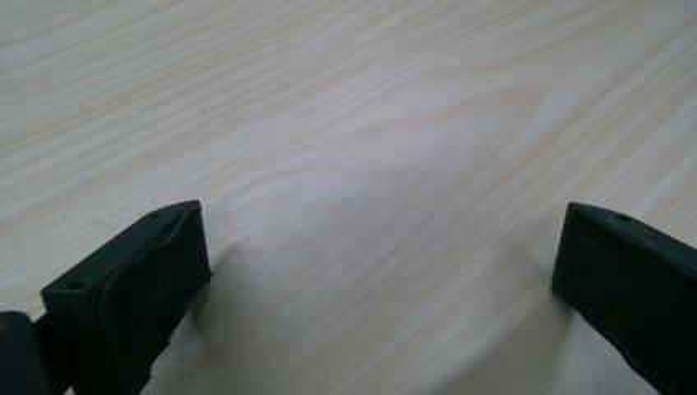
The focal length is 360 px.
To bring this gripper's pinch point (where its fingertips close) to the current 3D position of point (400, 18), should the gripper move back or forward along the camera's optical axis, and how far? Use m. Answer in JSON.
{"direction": "forward", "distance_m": 0.030}

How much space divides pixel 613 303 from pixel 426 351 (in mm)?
44

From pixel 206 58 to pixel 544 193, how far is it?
128mm

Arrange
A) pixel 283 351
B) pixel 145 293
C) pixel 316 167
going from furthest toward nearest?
pixel 316 167 → pixel 283 351 → pixel 145 293

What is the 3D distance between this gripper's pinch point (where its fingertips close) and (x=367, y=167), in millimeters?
18

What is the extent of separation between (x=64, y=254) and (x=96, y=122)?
0.047 m

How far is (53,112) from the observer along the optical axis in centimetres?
12.3

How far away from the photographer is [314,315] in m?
0.097

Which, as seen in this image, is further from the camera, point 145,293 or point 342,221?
point 342,221

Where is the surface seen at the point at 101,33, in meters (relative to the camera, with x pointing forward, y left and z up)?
(0.139, 0.098, 0.065)

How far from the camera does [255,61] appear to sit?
134 millimetres

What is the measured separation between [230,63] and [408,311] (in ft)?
0.352

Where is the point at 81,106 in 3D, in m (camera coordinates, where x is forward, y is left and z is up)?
(0.124, 0.094, 0.032)

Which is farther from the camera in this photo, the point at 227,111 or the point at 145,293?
the point at 227,111

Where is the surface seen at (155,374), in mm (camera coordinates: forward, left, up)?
(90, 49, -45)

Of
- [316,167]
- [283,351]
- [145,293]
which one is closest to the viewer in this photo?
[145,293]

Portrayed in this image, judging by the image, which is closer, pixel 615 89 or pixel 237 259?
pixel 237 259

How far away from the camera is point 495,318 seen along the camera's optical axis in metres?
0.097

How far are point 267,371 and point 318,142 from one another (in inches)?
2.74

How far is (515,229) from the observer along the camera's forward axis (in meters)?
0.107

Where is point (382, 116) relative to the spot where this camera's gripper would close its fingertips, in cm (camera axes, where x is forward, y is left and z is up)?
(1.0, -0.2, 3.6)

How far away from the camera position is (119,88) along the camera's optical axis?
0.128 meters

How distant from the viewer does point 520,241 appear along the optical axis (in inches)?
4.17

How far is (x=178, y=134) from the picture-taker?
120 mm

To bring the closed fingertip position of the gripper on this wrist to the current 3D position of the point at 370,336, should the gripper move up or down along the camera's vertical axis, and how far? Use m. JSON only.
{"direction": "down", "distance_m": 0.029}

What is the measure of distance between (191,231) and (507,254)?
3.36 inches

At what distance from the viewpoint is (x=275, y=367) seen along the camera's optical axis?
9.1 centimetres
